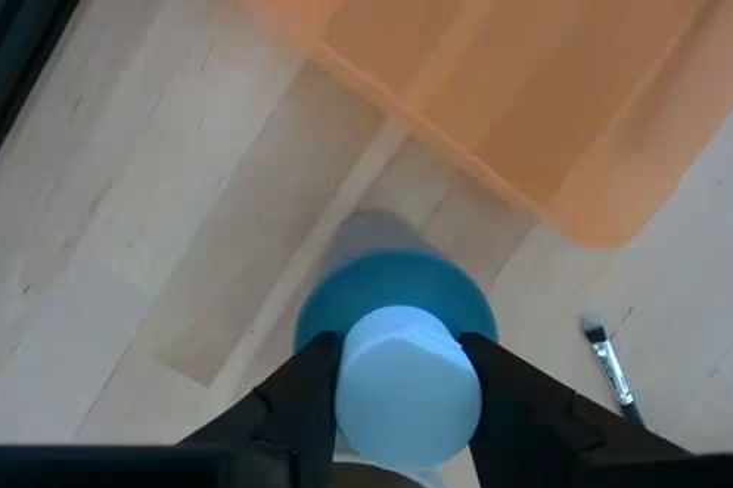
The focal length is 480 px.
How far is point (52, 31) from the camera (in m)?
0.211
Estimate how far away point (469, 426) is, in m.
0.088
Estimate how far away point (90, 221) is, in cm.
23.2
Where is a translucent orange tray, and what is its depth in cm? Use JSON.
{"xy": [572, 95], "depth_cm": 23.2}
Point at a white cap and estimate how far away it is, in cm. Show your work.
Position in the image: (409, 392)
Edge pixels: (407, 307), (407, 468)
Size in the image = 468 - 307 = 161 px
Physical size ≈ 3.1 cm
Depth = focal length * physical size / size in the image = 480 * 3.1 / 161 = 9.2 cm
